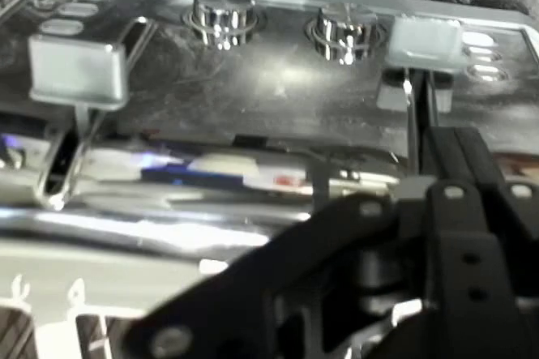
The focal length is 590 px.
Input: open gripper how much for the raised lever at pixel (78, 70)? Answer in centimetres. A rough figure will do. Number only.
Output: 3
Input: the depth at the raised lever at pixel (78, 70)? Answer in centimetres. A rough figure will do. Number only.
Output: 19
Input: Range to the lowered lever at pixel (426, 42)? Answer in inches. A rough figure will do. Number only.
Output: 11
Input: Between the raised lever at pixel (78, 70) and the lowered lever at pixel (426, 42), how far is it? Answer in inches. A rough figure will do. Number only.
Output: 6
